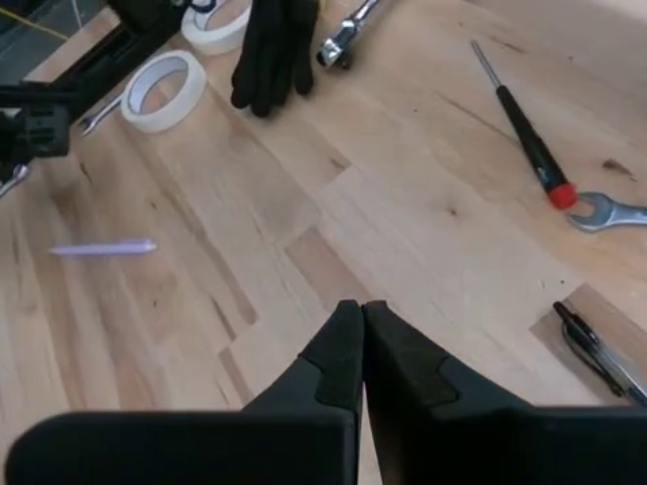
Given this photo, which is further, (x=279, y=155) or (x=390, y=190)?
(x=279, y=155)

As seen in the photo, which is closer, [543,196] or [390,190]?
[543,196]

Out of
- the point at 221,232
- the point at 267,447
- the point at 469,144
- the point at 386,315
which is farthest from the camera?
the point at 221,232

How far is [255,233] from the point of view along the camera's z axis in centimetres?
36.4

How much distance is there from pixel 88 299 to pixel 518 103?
0.40 metres

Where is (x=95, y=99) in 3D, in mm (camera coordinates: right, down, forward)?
(-284, -178, 542)

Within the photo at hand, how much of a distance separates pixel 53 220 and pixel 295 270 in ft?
1.03

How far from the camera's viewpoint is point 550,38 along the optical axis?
13.27 inches

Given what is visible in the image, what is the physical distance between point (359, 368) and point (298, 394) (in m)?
0.01

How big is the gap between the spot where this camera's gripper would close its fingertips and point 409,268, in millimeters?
198

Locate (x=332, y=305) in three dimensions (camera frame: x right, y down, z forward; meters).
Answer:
(0.006, 0.044, 0.311)

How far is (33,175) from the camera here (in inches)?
20.91

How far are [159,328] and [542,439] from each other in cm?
36.3

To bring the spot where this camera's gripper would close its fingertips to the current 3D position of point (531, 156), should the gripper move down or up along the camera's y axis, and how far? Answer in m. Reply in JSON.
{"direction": "up", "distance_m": 0.077}

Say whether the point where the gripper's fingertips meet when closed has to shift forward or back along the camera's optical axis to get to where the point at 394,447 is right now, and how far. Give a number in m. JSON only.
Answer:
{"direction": "back", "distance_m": 0.035}

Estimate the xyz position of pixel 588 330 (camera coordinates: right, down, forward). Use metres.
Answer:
(0.146, 0.049, 0.240)

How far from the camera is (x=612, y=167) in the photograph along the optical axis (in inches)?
10.97

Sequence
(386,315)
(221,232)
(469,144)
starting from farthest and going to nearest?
(221,232)
(469,144)
(386,315)

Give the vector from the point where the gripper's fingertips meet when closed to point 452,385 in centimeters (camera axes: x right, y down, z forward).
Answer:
(0.8, 0.2, -4.5)

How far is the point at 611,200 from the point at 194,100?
0.39 m

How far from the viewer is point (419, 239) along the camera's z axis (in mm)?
307

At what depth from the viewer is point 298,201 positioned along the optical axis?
362 millimetres

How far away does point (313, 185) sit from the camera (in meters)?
0.36

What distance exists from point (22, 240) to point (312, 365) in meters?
0.53

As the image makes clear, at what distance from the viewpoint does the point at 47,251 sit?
18.06 inches

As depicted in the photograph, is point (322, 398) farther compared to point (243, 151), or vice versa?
point (243, 151)

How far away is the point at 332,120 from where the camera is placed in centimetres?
38.5
